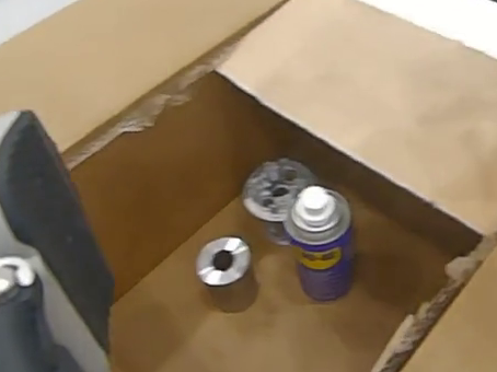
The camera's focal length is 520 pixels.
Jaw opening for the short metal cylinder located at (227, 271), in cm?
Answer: 3.9 cm or so.
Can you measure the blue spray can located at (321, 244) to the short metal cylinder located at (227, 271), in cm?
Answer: Straight line: 8.3 cm.
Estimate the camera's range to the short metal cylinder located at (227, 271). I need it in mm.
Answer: It's roughly 380 mm from the lens.
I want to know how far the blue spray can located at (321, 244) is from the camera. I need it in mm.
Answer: That's 341 mm.
